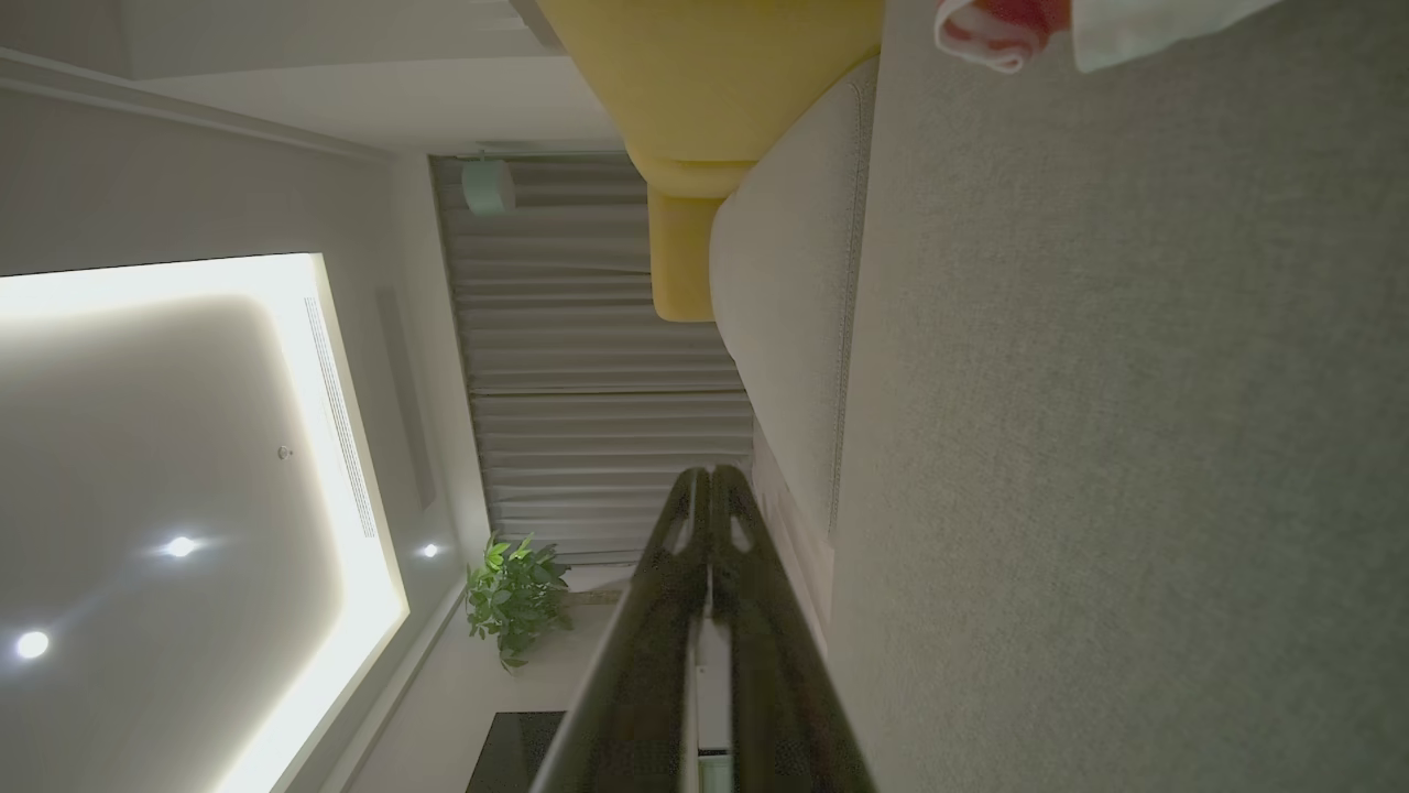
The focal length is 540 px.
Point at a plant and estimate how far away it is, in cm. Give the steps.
Location: (515, 593)
Edge pixels: (515, 551), (521, 665)
Size in the image = sqrt((521 - 515)^2 + (665 - 551)^2) = 114 px
True size ≈ 72.5 cm
Depth = focal length * true size / size in the image = 540 * 72.5 / 114 = 343.4 cm
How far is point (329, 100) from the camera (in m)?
1.949
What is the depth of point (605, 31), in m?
0.548
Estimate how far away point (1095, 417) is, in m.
0.158
